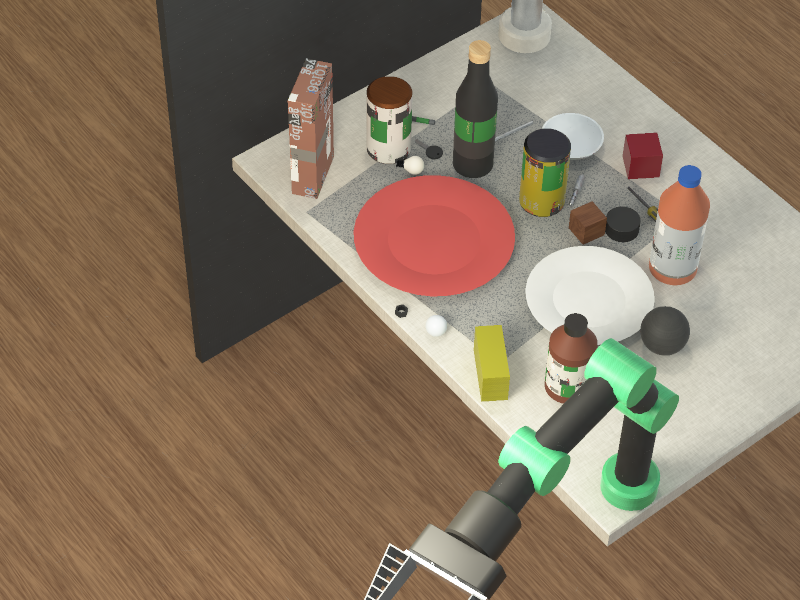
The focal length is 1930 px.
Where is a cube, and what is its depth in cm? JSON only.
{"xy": [587, 222], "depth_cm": 272.5}
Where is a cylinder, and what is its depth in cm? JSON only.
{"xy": [622, 224], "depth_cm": 274.3}
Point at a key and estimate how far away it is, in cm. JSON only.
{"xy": [431, 150], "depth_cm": 285.7}
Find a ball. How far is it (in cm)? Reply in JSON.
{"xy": [436, 325], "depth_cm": 261.6}
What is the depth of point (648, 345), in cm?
259.4
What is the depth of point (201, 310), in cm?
329.3
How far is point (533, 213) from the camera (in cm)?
277.3
